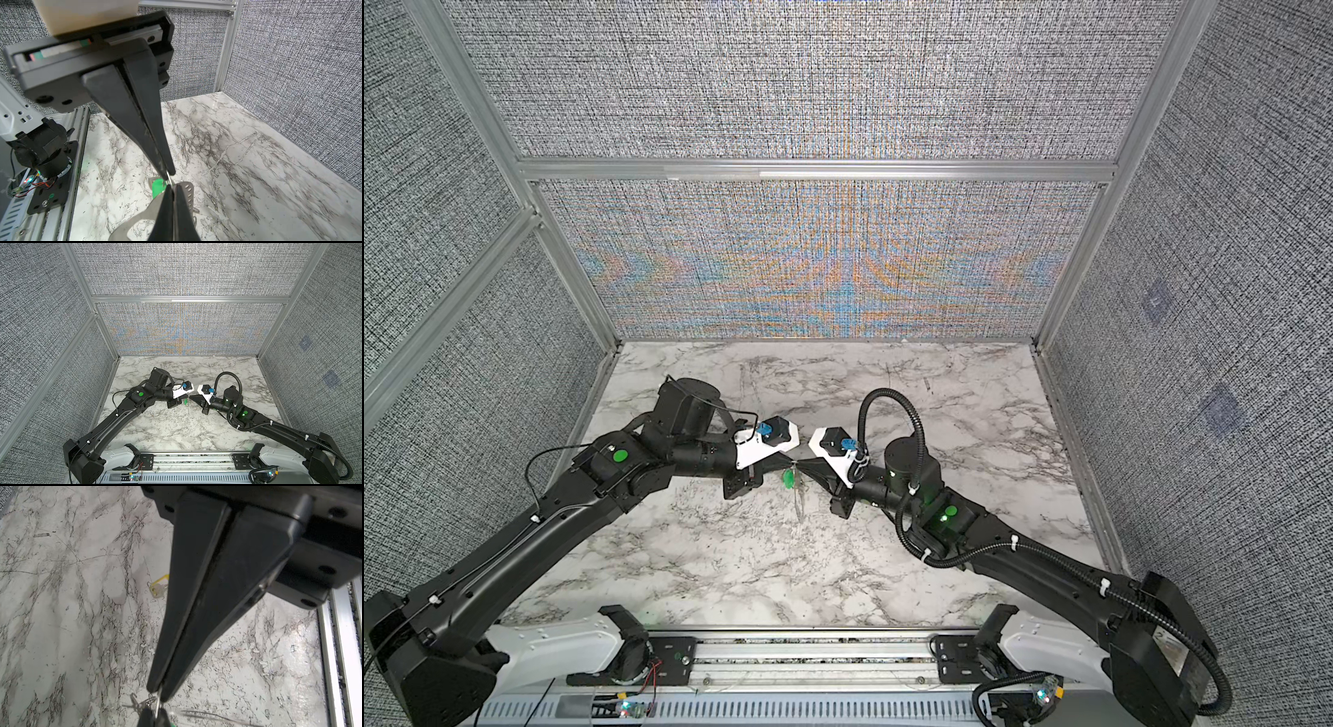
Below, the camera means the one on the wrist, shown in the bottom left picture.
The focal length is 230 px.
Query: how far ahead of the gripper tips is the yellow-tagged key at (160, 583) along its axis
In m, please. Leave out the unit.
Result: 0.319
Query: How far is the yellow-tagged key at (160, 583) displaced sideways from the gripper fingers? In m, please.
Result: 0.021 to the right
